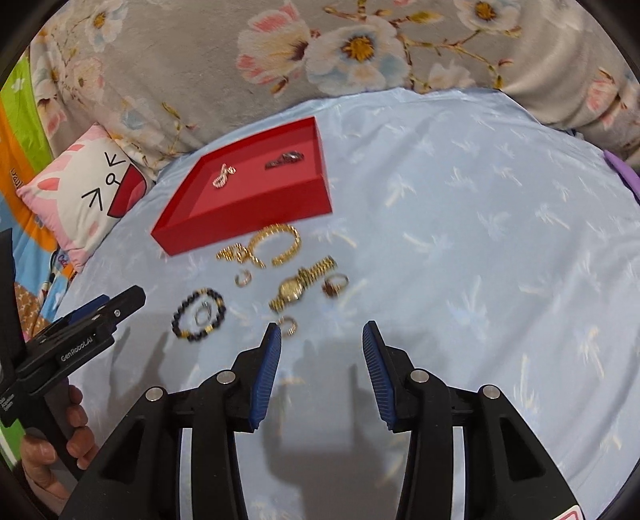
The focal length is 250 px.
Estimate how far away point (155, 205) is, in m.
0.46
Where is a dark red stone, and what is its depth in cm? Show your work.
Pixel: (335, 285)
Edge pixels: (324, 293), (344, 274)
Size in pixels = sqrt((344 - 324)^2 + (293 - 274)^2) = 28 px
Actual size: about 2.5 cm
Distance from the camera = focal length * actual size / size in pixels = 250 * 2.5 / 28 = 22.3 cm
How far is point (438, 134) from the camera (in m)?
0.31
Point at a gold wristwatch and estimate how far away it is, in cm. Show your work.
Pixel: (302, 284)
Edge pixels: (270, 308), (330, 256)
Size in pixels = sqrt((330 - 270)^2 + (308 - 256)^2) = 79 px
Actual size: about 7.3 cm
Distance from the camera = focal length * actual size / size in pixels = 250 * 7.3 / 79 = 23.1 cm
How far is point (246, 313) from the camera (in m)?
0.21
